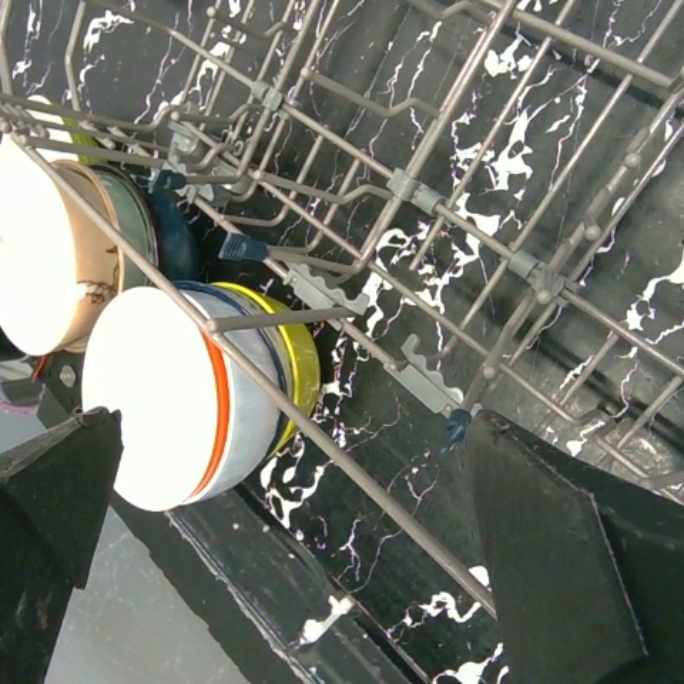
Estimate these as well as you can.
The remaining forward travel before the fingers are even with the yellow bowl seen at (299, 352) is 0.14 m.
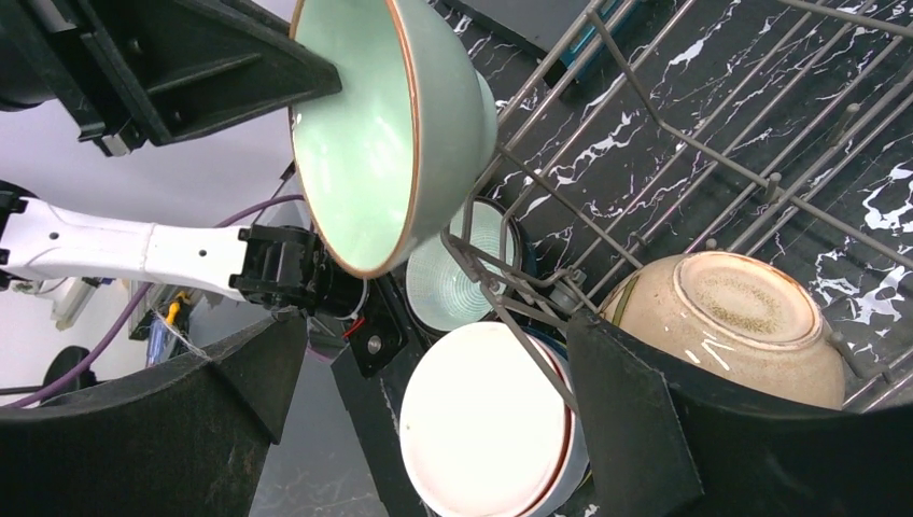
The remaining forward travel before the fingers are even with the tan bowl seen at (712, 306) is 0.03 m.
